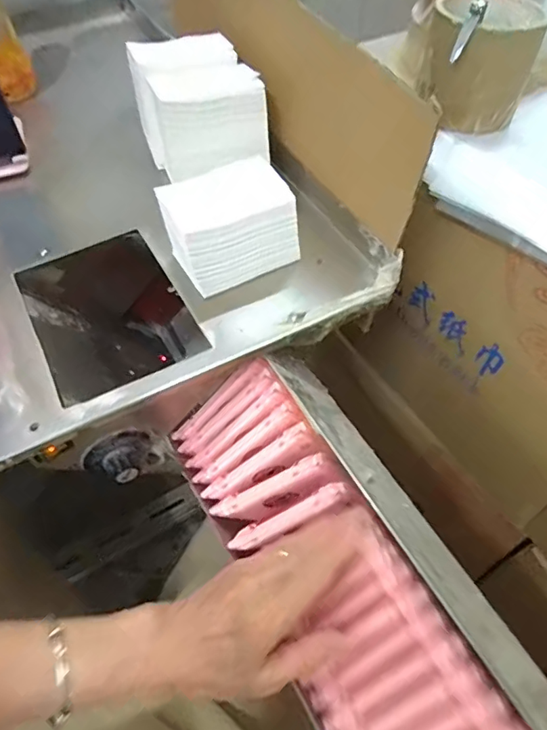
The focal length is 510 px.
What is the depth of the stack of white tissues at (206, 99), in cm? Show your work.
Edges: (186, 36), (213, 169)
Real span ~ 14.3 cm
Span in the image = sqrt((213 - 186)**2 + (169 - 36)**2) = 136 px
Depth = focal length * real span / span in the image = 510 * 14.3 / 136 = 53.6 cm
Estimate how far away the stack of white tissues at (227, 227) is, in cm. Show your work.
Edges: (169, 241), (296, 199)
Real span ~ 12.0 cm
Span in the image = sqrt((296 - 169)**2 + (241 - 199)**2) = 134 px
Depth = focal length * real span / span in the image = 510 * 12.0 / 134 = 45.7 cm
